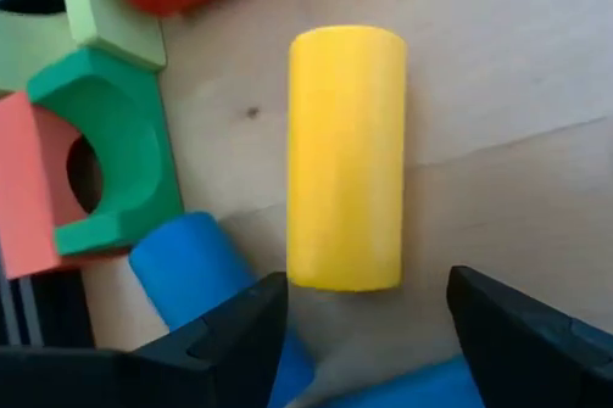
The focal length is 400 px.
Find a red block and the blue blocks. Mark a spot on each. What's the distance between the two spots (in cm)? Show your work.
Red block: pixel (16, 178), depth ~ 13.7 cm
Blue blocks: pixel (189, 281), depth ~ 11.0 cm
Gap across the image ~ 7.7 cm
Depth gap = 13.7 - 11.0 = 2.7 cm
Distance = sqrt(gap across the image**2 + depth gap**2) = sqrt(7.7**2 + 2.7**2) = 8.2 cm
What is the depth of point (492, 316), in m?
0.081
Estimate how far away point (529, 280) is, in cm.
10.5
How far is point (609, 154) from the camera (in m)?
0.097
